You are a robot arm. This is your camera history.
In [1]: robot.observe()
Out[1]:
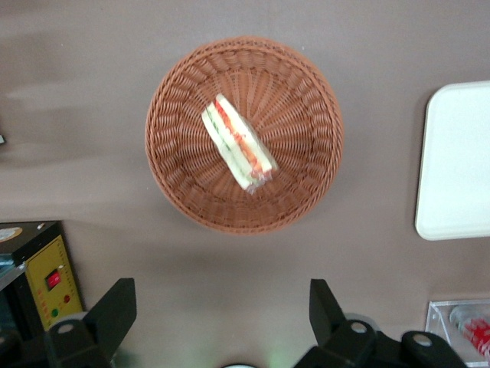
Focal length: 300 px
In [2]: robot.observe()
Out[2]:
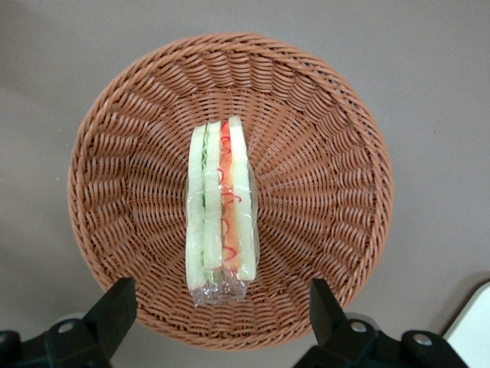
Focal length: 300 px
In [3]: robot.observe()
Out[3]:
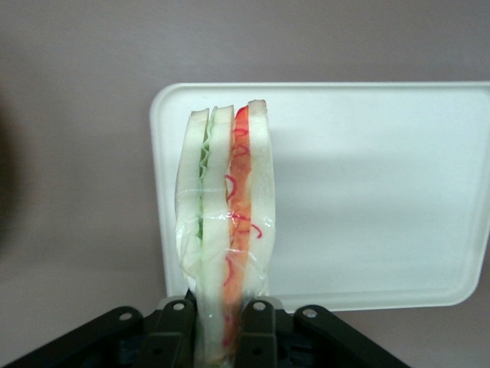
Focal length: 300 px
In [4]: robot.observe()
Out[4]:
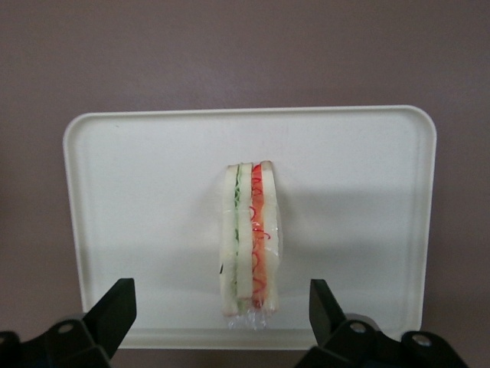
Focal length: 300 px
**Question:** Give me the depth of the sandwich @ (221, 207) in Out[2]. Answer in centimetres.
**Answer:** approximately 21.9cm

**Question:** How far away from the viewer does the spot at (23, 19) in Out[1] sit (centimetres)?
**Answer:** approximately 43.9cm

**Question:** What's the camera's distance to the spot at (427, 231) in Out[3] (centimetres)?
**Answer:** approximately 35.1cm

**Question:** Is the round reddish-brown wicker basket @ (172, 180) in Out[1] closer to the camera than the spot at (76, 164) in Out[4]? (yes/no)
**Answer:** no

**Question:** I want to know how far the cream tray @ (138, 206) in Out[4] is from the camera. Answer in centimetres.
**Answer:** approximately 32.4cm

